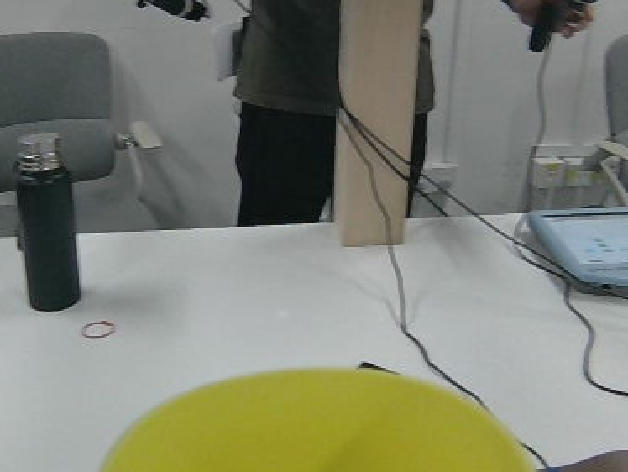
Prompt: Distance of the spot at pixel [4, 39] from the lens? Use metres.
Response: 2.047 m.

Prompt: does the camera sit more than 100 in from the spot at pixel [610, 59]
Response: No.

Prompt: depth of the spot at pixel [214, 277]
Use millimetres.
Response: 1091 mm.

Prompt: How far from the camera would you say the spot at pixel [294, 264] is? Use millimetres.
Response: 1131 mm.

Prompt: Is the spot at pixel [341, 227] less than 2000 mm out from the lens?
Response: Yes.

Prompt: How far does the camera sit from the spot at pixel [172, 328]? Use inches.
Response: 38.1 in.

